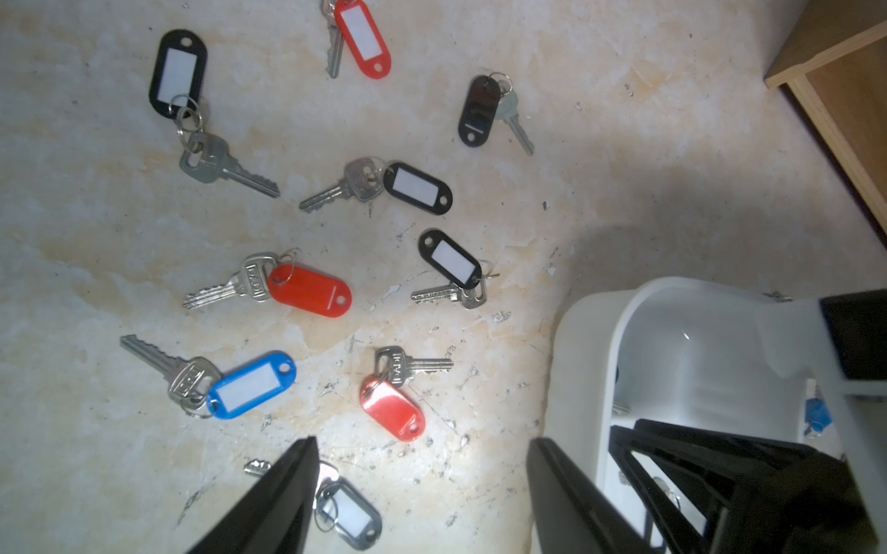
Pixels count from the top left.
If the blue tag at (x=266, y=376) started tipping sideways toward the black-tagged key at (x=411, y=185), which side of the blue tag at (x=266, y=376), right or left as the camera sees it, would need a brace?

right

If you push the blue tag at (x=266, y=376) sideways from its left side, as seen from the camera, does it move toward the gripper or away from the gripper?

toward the gripper

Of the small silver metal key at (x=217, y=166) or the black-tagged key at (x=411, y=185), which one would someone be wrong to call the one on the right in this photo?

the small silver metal key

